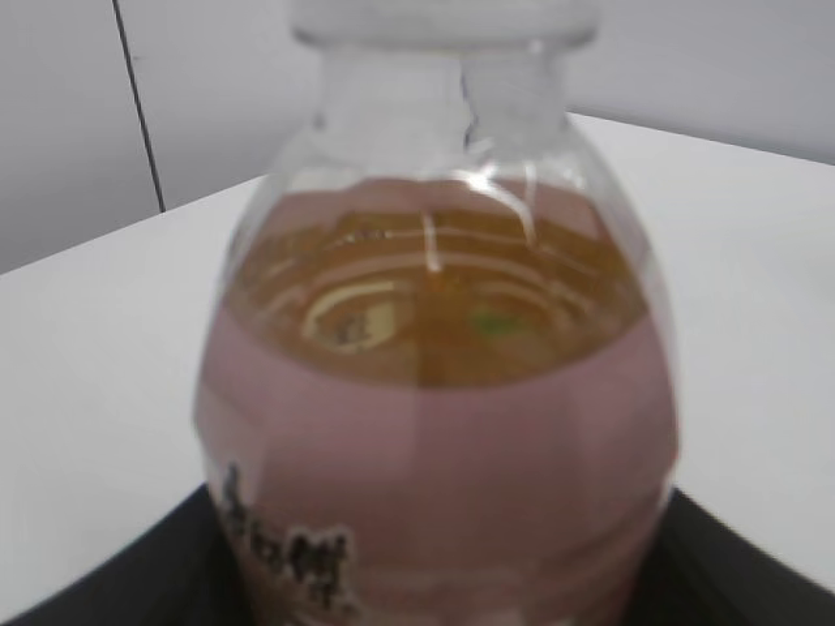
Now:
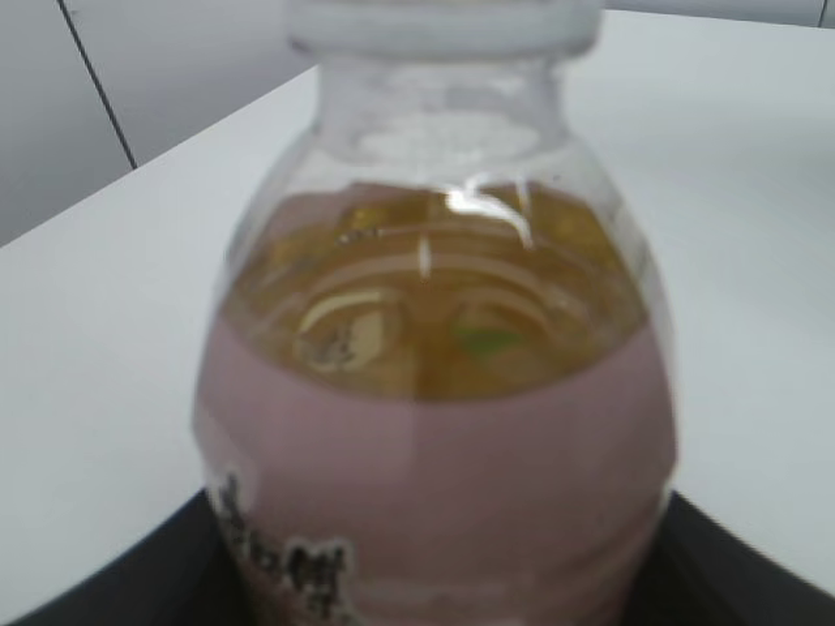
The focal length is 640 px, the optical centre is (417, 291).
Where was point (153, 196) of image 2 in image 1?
[176, 235]
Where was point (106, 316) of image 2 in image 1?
[109, 343]
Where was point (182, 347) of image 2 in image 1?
[181, 384]
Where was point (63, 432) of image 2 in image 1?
[42, 454]
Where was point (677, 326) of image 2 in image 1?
[698, 431]
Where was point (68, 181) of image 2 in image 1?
[94, 212]
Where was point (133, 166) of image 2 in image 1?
[160, 207]
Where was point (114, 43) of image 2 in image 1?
[165, 89]
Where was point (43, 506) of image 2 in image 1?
[7, 530]
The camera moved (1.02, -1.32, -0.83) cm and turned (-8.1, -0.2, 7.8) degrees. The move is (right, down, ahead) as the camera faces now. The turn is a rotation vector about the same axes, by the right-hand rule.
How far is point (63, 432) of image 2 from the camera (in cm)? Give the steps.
Same point in image 1: (42, 454)
Lens distortion: small
Without the rotation = (42, 454) rotated by (8.1, 0.2, -7.8) degrees = (75, 408)
Shift in y = 408 - 432 = -24 px
Pixels from centre = 408 - 291 = 117 px
Depth = (focal length * move down - pixels from centre * move ahead) / shift = (640 * (-1.32) - 117 * (-0.83)) / (-24) = (-844.8 - (-97.11)) / (-24) = -747.69 / (-24) = 31.2 cm
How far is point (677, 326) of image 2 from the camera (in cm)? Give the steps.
Same point in image 1: (698, 431)
Lens distortion: small
Without the rotation = (698, 431) rotated by (8.1, 0.2, -7.8) degrees = (706, 300)
Shift in x = 706 - 677 = 29 px
Pixels from centre = 706 - 417 = 289 px
Depth = (focal length * move right - pixels from centre * move ahead) / shift = (640 * 1.02 - 289 * (-0.83)) / 29 = (652.8 - (-239.87)) / 29 = 892.67 / 29 = 30.8 cm
